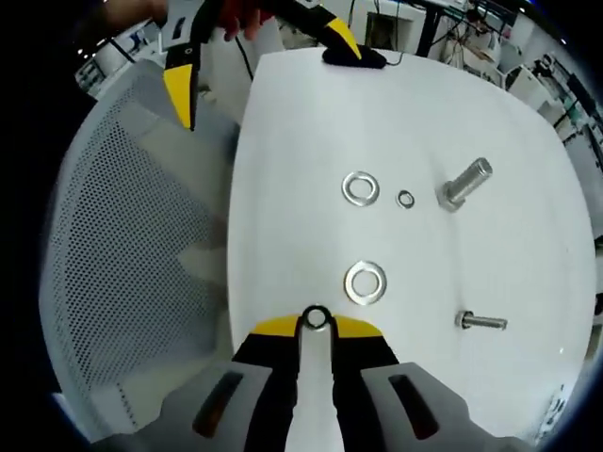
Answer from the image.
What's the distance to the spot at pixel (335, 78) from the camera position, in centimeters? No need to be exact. 24 centimeters.
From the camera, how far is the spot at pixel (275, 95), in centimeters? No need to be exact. 23 centimeters.
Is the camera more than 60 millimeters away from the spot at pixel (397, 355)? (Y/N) Y.
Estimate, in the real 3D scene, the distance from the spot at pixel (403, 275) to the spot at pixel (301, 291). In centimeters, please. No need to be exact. 9 centimeters.
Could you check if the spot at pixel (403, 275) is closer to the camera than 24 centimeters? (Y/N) Y.
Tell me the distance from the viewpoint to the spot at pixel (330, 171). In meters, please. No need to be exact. 0.19 meters.
